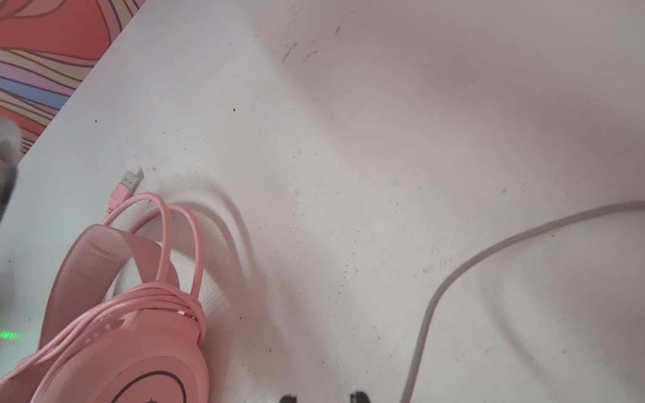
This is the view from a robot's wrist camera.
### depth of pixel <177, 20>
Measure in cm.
43.5

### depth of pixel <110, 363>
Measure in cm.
17.9

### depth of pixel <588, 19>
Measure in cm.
20.3

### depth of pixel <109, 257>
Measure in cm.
31.5

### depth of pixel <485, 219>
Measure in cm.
19.0

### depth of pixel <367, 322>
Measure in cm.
20.1

